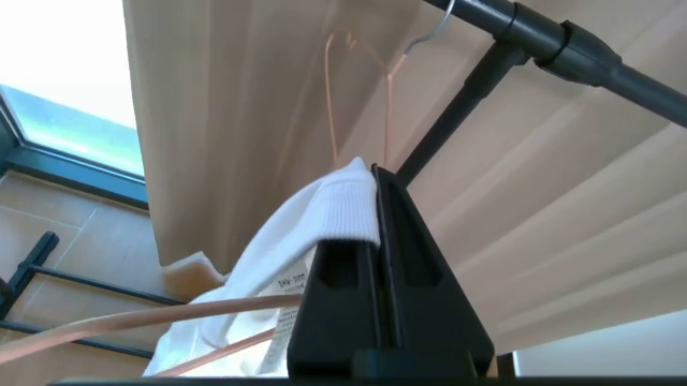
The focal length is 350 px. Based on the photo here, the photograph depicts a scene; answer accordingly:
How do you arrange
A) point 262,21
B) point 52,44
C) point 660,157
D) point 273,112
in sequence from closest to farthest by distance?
point 660,157
point 262,21
point 273,112
point 52,44

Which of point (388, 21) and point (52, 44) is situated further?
point (52, 44)

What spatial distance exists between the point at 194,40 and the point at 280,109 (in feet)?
0.606

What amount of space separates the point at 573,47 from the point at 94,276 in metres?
1.327

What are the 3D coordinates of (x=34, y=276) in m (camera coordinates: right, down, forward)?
(-0.925, 0.254, 1.031)

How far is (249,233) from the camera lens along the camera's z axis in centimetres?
100.9

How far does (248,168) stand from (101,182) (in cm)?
78.3

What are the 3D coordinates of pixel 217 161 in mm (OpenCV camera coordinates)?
(-280, -71, 790)

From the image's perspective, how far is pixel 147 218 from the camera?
49.34 inches

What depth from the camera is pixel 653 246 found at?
0.484 meters

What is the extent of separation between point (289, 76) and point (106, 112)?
0.892 metres

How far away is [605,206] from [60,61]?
1.361 m

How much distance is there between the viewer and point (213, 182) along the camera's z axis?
33.92 inches

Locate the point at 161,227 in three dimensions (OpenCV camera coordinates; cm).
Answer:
(-51.0, 10.1, 98.3)

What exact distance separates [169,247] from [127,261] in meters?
0.199

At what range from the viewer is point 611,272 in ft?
1.820

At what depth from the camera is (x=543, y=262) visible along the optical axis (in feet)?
1.907

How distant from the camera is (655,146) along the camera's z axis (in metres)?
0.360

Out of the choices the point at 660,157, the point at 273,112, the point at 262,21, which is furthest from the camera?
the point at 273,112

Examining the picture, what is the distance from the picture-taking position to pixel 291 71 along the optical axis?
0.582 metres

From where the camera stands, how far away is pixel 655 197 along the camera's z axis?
1.348 feet

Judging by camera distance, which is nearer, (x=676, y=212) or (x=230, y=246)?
(x=676, y=212)
